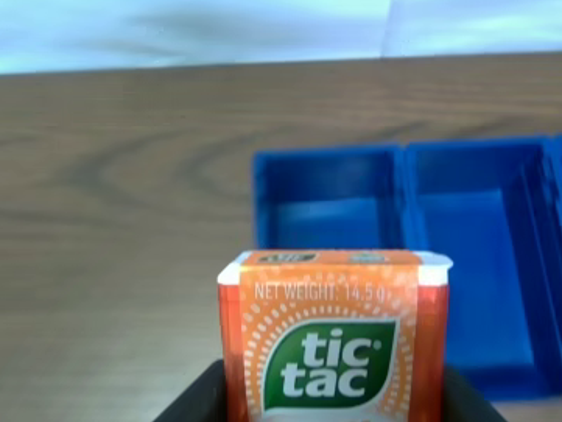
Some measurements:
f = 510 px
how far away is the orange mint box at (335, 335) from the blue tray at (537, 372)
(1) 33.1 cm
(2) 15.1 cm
1
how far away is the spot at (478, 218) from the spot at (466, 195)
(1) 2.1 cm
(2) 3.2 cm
1
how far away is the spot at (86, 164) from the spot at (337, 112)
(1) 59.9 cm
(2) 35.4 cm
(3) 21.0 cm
3
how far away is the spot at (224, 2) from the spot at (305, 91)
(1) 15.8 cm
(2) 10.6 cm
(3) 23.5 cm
2
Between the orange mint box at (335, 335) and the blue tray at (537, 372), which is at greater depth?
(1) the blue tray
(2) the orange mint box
1
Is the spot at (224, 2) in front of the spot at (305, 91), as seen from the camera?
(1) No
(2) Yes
2
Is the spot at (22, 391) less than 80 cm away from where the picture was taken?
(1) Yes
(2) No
1
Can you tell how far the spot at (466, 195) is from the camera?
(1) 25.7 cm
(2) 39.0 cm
2
